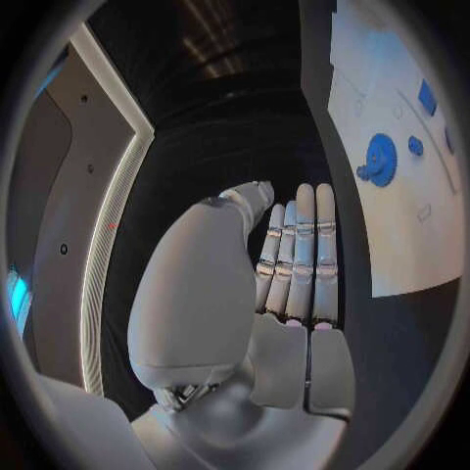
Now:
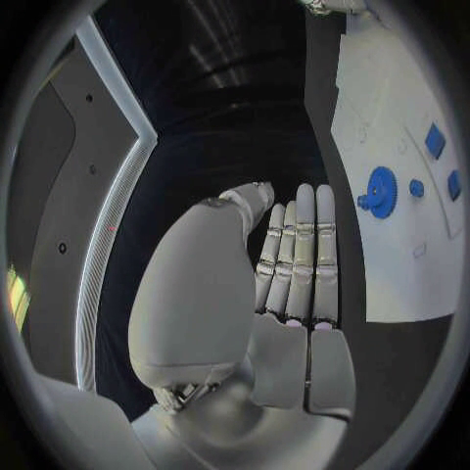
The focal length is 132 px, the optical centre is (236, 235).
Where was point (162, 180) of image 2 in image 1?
[160, 174]
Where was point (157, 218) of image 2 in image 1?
[156, 212]
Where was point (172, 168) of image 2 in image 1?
[170, 162]
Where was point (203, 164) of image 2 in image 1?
[201, 155]
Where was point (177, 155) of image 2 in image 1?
[175, 148]
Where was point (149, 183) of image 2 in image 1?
[147, 178]
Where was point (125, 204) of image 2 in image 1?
[125, 201]
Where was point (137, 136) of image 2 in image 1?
[134, 132]
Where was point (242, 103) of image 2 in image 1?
[238, 92]
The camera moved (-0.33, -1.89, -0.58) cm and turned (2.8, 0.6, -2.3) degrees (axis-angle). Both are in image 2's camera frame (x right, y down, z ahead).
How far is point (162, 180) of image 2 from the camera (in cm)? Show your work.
In image 1: (160, 174)
Lens distortion: too large to triangulate
Depth by eye ≈ 108.1 cm
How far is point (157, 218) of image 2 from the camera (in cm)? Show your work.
In image 1: (156, 212)
Lens distortion: too large to triangulate
Depth by eye ≈ 94.8 cm
